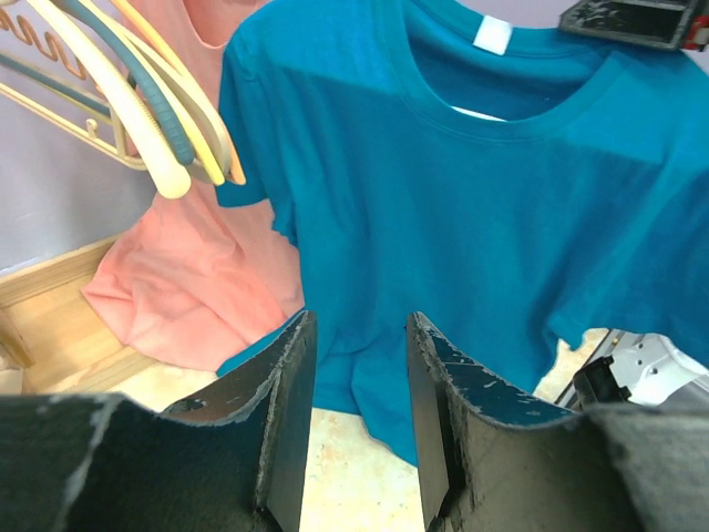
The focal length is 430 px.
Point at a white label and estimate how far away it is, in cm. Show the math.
Location: (493, 36)
Edges: (479, 29), (509, 41)
Span in the image = √((509 − 479)² + (41 − 29)²) = 32 px
Real span ≈ 2.5 cm
Depth = focal length × real span ÷ span in the image = 430 × 2.5 ÷ 32 = 33.6 cm
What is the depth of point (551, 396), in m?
0.700
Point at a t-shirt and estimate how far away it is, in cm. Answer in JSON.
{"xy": [547, 222], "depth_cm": 37.0}
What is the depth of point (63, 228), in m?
0.735
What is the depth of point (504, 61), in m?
0.334
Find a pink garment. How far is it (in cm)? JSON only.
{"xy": [197, 282], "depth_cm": 65.5}
